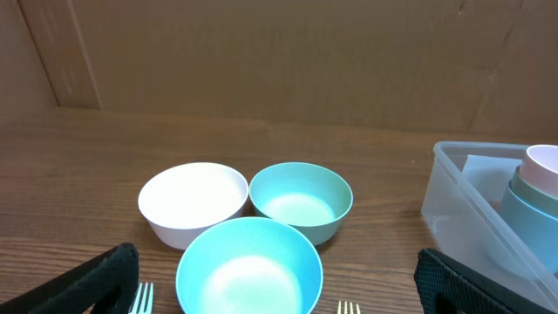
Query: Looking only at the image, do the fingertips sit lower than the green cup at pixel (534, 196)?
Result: Yes.
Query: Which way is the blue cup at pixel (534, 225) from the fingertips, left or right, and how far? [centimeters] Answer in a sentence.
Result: Lining my fingers up with the blue cup at pixel (534, 225) takes a sideways move of 23.1 cm to the right.
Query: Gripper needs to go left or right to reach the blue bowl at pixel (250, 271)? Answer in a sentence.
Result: The side of the gripper that the blue bowl at pixel (250, 271) is on is the left.
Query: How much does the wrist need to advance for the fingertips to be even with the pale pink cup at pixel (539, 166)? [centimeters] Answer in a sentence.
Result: Counting only the direction the gripper points, the pale pink cup at pixel (539, 166) is ahead of the jaw tips by 14.5 cm.
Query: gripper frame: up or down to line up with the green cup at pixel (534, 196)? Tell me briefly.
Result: Shift down.
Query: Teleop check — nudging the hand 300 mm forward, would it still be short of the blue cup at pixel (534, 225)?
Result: no
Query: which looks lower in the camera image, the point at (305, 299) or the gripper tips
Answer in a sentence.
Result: In the camera image, the point at (305, 299) appears lower than the gripper tips.
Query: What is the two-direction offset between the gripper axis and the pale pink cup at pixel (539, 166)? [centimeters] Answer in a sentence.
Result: The gripper should go 22.5 cm to the right and 4.1 cm down.
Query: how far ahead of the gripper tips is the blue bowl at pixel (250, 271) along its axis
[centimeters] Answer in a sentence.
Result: Measured along the approach axis, the fingertips are short of the blue bowl at pixel (250, 271) by 13.0 cm.
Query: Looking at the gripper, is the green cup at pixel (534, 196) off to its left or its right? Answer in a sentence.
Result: Measured against the claw, the green cup at pixel (534, 196) lies right.
